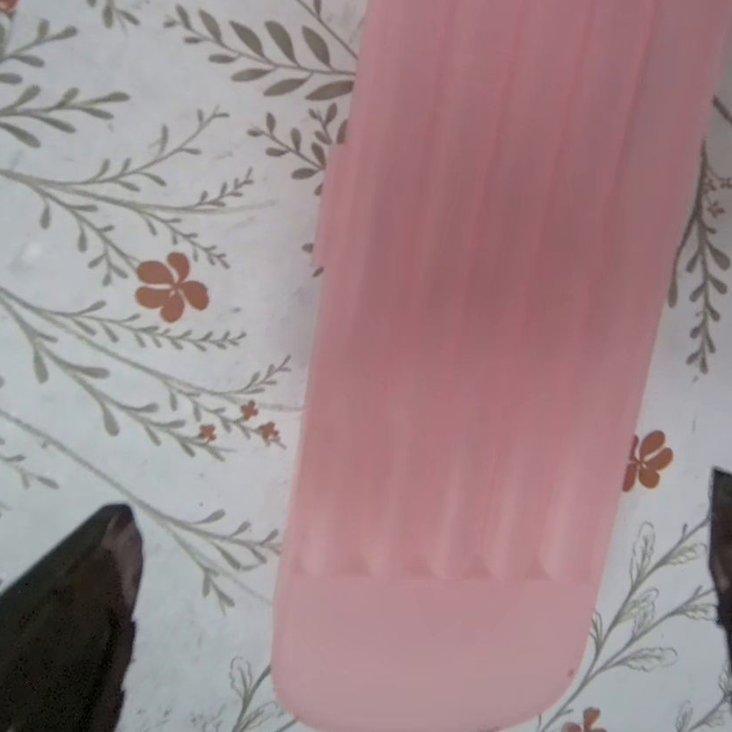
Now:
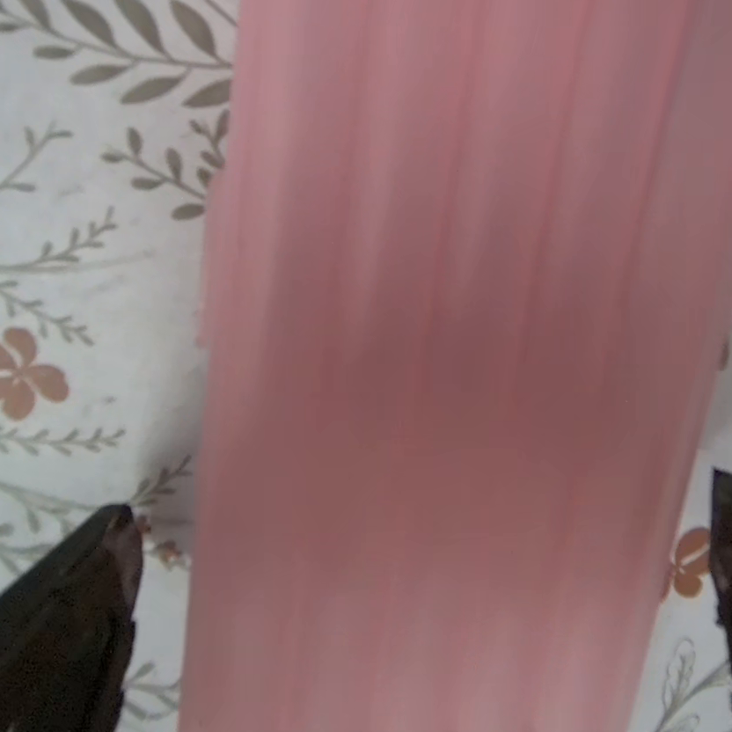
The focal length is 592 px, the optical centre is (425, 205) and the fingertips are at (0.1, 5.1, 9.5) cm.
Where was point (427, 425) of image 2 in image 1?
[462, 338]
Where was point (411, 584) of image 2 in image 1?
[446, 463]
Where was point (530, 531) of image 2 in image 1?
[532, 426]
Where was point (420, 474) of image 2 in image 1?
[456, 376]
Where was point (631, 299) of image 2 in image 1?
[606, 249]
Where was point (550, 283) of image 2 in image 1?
[552, 236]
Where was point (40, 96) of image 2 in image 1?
[210, 88]
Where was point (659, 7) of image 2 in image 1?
[628, 44]
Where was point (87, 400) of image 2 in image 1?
[221, 309]
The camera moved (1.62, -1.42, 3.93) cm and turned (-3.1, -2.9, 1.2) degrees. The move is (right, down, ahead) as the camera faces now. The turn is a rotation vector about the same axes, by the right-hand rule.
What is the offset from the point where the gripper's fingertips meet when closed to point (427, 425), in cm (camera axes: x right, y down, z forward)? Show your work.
Same point in image 1: (462, 338)
Lens distortion: small
Corrected for the turn = (462, 338) rotated by (3.1, 2.9, -1.2) degrees = (494, 304)
Parallax in y = 304 - 425 = -121 px
Pixels from centre = 304 - 205 = 99 px
Depth = (focal length * move down - pixels from centre * move ahead) / parallax = (592 * (-1.42) - 99 * 3.93) / (-121) = (-840.64 - 389.07) / (-121) = -1229.71 / (-121) = 10.2 cm
Right of the camera ≈ 0.0 cm
Down from the camera ≈ 3.5 cm
From the fingertips = (right, down, depth) - fingertips = (0.0, 3.5, 10.2) - (0.1, 5.1, 9.5) = (-0.1, -1.6, 0.7) cm
Is that point where the fingertips would close? maybe
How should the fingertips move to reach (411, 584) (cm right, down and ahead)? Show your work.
Same point in image 1: (446, 463)
Lens distortion: small
Corrected for the turn = (446, 463) rotated by (3.1, 2.9, -1.2) degrees = (480, 426)
Parallax in y = 426 - 584 = -158 px
Pixels from centre = 426 - 205 = 221 px
Depth = (focal length * move down - pixels from centre * move ahead) / parallax = (592 * (-1.42) - 221 * 3.93) / (-158) = (-840.64 - 868.53) / (-158) = -1709.17 / (-158) = 10.8 cm
Right of the camera ≈ -0.3 cm
Down from the camera ≈ 6.5 cm
From the fingertips = (right, down, depth) - fingertips = (-0.3, 6.5, 10.8) - (0.1, 5.1, 9.5) = (-0.4, 1.4, 1.3) cm
Is that point where the fingertips would close? no
